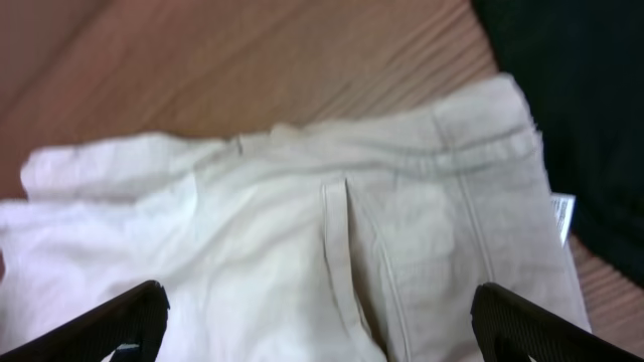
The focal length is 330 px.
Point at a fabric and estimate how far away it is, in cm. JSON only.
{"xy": [320, 234], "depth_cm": 25.8}
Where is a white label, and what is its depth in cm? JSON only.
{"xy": [561, 200], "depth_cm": 20.2}
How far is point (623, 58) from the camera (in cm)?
19.3
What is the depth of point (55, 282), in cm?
34.9
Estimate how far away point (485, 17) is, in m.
0.23
